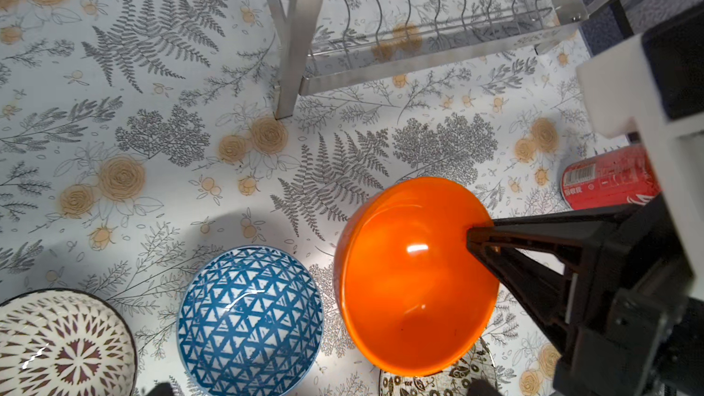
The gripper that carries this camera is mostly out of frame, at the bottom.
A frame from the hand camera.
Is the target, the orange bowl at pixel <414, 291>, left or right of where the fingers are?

right

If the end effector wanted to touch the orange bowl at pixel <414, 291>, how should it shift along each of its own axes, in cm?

right: 6.8 cm, down: 5.6 cm and forward: 11.4 cm

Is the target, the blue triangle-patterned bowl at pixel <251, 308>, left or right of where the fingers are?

left

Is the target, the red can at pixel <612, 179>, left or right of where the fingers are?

right

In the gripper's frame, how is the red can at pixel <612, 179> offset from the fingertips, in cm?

right: 32.5 cm, down: 3.6 cm and forward: 26.6 cm

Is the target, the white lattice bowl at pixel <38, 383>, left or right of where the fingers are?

left

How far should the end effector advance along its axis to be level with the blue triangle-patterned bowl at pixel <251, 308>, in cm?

17.0 cm

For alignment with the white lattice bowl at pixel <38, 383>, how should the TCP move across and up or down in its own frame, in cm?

left: 22.1 cm and down: 13.6 cm

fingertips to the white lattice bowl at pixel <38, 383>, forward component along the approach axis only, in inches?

4.2 in

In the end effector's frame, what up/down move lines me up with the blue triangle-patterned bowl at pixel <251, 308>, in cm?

down: 12.2 cm

